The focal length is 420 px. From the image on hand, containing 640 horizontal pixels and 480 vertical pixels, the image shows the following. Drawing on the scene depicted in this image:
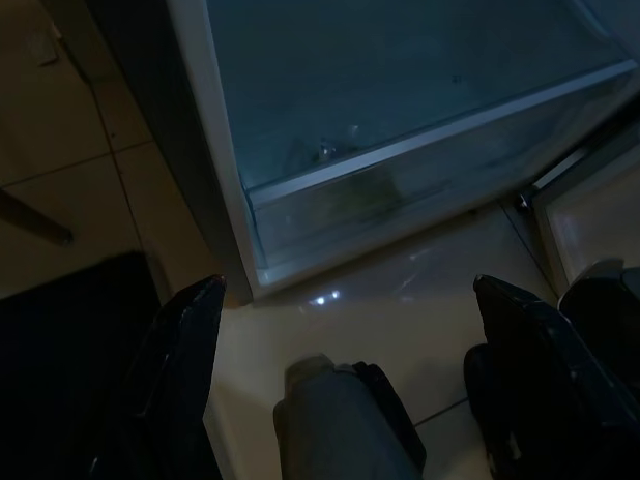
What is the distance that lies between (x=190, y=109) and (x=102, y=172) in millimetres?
574

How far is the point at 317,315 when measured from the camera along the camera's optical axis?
0.626m

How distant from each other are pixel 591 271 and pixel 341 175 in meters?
0.223

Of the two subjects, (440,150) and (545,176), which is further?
(545,176)

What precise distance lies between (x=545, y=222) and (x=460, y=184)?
0.181 meters

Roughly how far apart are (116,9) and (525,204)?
0.685m

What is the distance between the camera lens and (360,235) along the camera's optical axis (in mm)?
580

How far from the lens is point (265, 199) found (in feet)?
1.140

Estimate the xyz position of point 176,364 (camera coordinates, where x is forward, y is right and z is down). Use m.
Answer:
(0.076, -0.026, 0.023)

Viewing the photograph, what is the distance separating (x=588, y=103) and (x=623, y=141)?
0.223 feet

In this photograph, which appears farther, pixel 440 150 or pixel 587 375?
pixel 440 150

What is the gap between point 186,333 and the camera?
8.2 cm

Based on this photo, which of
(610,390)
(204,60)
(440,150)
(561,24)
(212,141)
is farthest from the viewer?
(561,24)

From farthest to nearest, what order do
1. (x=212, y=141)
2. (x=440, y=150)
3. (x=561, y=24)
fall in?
(x=561, y=24), (x=440, y=150), (x=212, y=141)

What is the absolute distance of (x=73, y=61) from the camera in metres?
0.687

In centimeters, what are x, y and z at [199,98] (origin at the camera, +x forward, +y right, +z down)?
(17.4, -5.1, -6.0)

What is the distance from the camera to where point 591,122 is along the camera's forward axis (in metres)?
0.513

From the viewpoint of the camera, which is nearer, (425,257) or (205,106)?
(205,106)

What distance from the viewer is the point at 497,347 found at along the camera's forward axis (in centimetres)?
9.8

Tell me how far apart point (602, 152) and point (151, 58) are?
0.563 meters

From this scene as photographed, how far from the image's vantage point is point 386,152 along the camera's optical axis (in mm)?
372

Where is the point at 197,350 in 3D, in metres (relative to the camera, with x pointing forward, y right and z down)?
(0.087, -0.026, 0.023)

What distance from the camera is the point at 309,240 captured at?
0.537 metres
